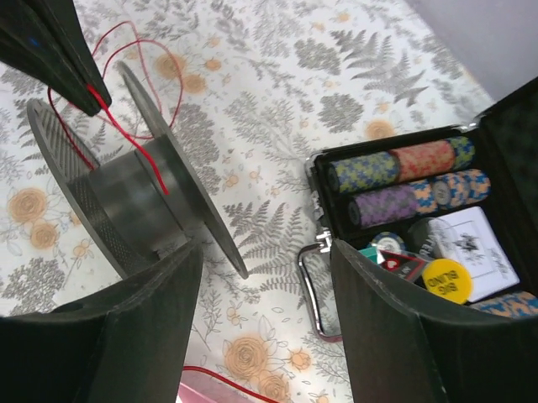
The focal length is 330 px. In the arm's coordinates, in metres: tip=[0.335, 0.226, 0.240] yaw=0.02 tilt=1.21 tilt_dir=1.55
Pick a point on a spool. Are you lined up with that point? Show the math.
Spool: pixel (118, 201)
Going straight down, the gripper lands at: (247, 290)
Error right in the image ~ -0.098 m
Error up in the image ~ 0.050 m
Image right, in the arm's axes = (cos(yaw), sin(yaw)) = (cos(0.02), sin(0.02)) = (1.000, 0.020)
Image up, in the arm's axes = (-sin(yaw), cos(yaw)) = (-0.020, 1.000)
Move = error right * image right + error up * image up = -0.098 * (1.000, 0.020) + 0.050 * (-0.020, 1.000) = (-0.099, 0.048) m
New position = tip + move = (0.335, 0.226) + (-0.099, 0.048) = (0.236, 0.274) m
Distance to move = sqrt((-0.099)**2 + 0.048**2) = 0.110 m
Lined up (within 0.02 m)? 0.110 >= 0.02, so no
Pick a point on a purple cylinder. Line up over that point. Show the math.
Purple cylinder: pixel (389, 205)
Going straight down, the gripper lands at: (247, 290)
Error right in the image ~ 0.148 m
Error up in the image ~ 0.085 m
Image right, in the arm's axes = (cos(yaw), sin(yaw)) = (cos(0.02), sin(0.02)) = (1.000, 0.020)
Image up, in the arm's axes = (-sin(yaw), cos(yaw)) = (-0.020, 1.000)
Move = error right * image right + error up * image up = 0.148 * (1.000, 0.020) + 0.085 * (-0.020, 1.000) = (0.146, 0.088) m
New position = tip + move = (0.335, 0.226) + (0.146, 0.088) = (0.481, 0.314) m
Distance to move = sqrt(0.146**2 + 0.088**2) = 0.170 m
Lined up before the move (within 0.02 m)? 0.170 >= 0.02, so no
